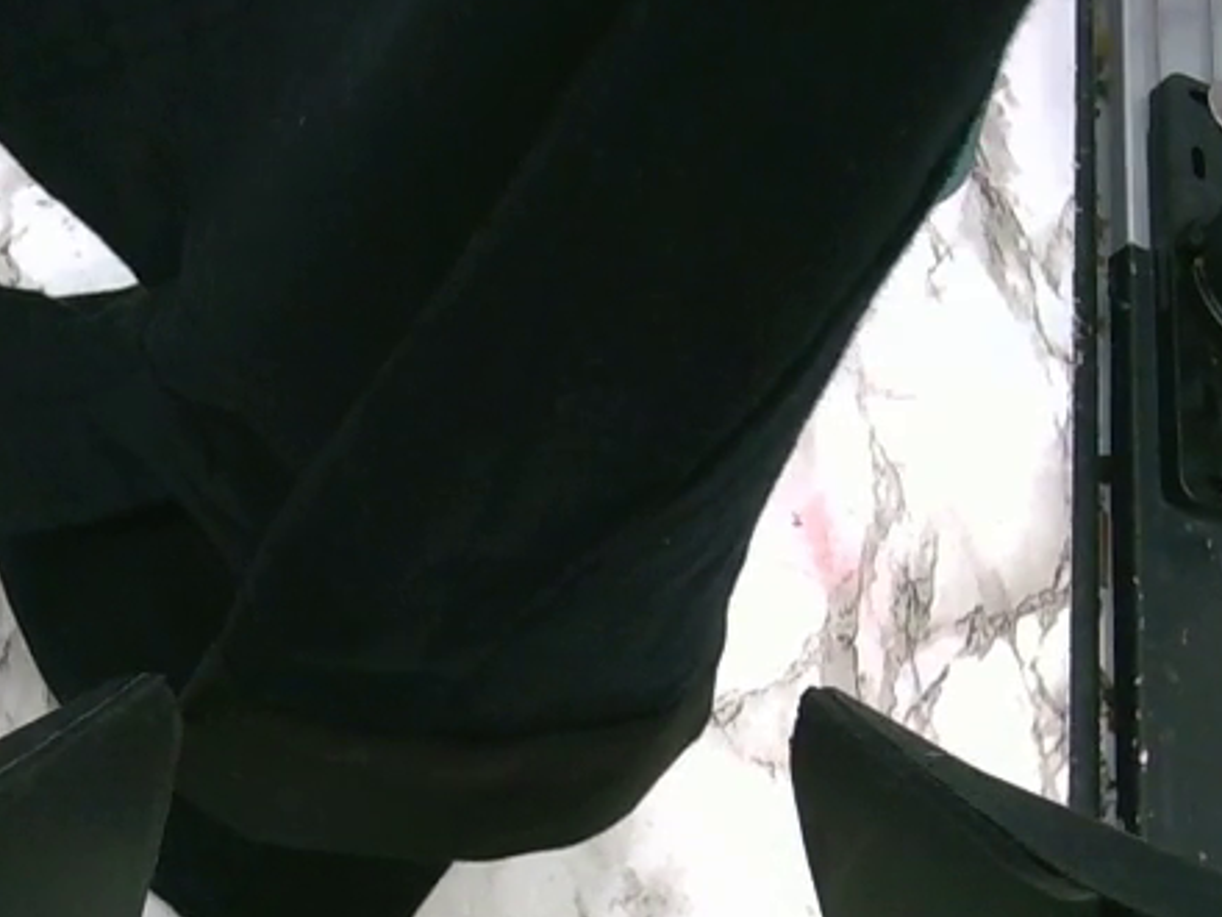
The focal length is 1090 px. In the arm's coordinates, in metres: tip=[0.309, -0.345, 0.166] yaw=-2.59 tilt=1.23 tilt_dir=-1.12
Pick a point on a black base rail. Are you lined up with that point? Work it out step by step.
Black base rail: at (1201, 457)
Spot straight below the gripper: (454, 726)
Offset right in the image: about 0.306 m
Offset up in the image: about 0.143 m
Image right, in the arm's axes = (cos(yaw), sin(yaw)) = (cos(-2.59), sin(-2.59)) = (-0.852, -0.524)
Image up, in the arm's axes = (-sin(yaw), cos(yaw)) = (0.524, -0.852)
Move = offset right * image right + offset up * image up = 0.306 * (-0.852, -0.524) + 0.143 * (0.524, -0.852) = (-0.186, -0.282) m
Goal = tip + move = (0.309, -0.345) + (-0.186, -0.282) = (0.123, -0.627) m
Distance to move = sqrt((-0.186)^2 + (-0.282)^2) = 0.338 m
Lined up (within 0.02 m)? 0.338 >= 0.02, so no
